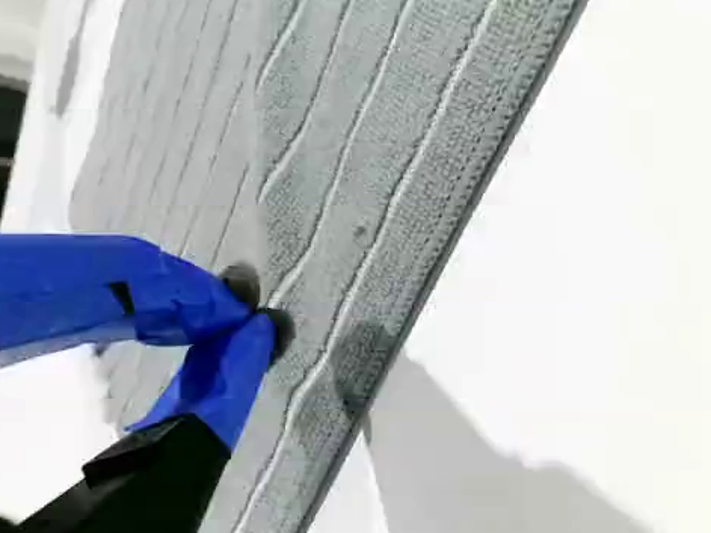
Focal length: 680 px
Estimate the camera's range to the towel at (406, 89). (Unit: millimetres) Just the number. 152
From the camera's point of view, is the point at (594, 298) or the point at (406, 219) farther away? point at (406, 219)
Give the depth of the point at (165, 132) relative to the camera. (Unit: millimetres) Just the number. 287
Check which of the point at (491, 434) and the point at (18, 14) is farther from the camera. point at (18, 14)
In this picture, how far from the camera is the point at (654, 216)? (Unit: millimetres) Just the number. 103
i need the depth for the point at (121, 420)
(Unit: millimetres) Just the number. 279
